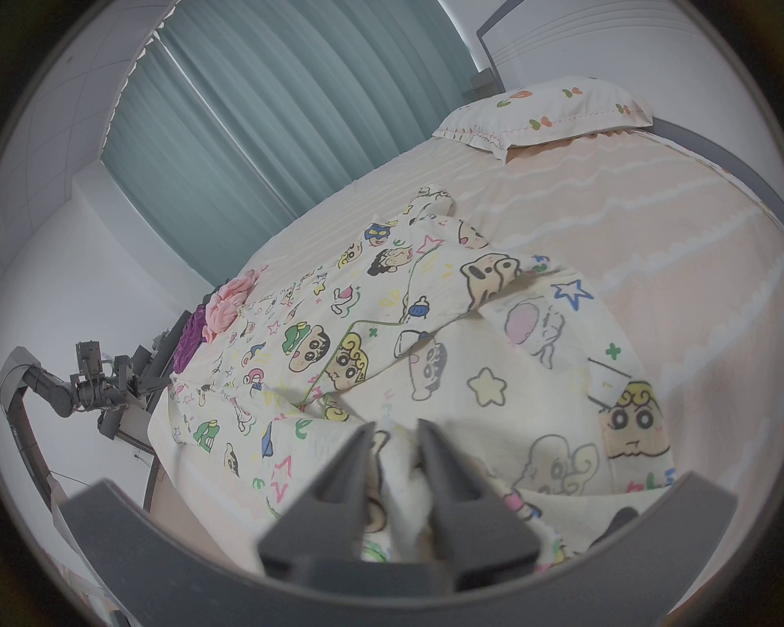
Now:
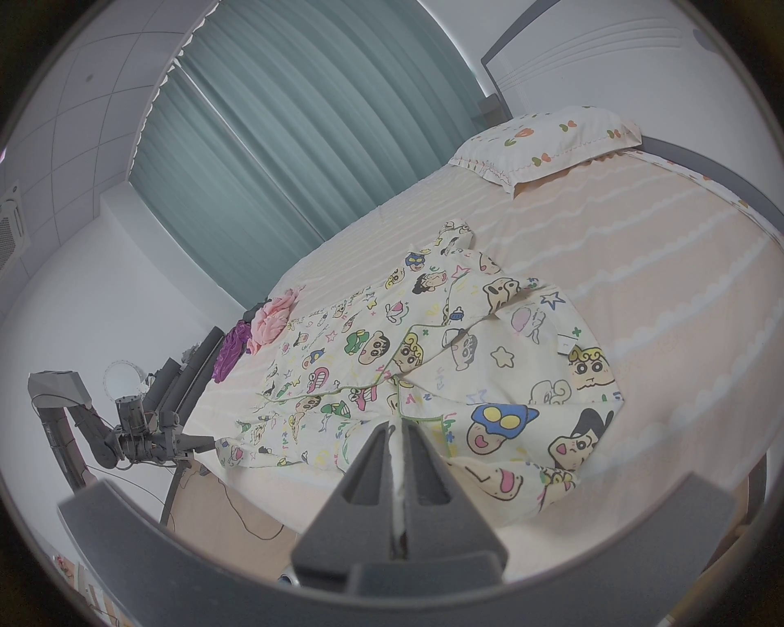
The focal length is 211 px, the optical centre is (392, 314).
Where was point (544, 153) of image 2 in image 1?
[544, 116]
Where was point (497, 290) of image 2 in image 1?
[484, 273]
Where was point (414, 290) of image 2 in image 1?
[370, 271]
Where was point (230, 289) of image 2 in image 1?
[201, 270]
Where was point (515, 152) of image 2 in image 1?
[509, 114]
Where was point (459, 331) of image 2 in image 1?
[421, 335]
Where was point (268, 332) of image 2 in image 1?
[221, 319]
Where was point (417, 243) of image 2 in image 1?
[384, 214]
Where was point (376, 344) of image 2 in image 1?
[313, 344]
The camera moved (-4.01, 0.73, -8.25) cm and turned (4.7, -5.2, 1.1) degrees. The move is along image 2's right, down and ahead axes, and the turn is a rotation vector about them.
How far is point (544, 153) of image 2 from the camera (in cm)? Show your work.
In image 1: (544, 116)
Lens distortion: too large to triangulate
Depth ≈ 31.6 cm
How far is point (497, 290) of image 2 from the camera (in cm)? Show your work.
In image 1: (484, 273)
Lens distortion: too large to triangulate
Depth ≈ 20.8 cm
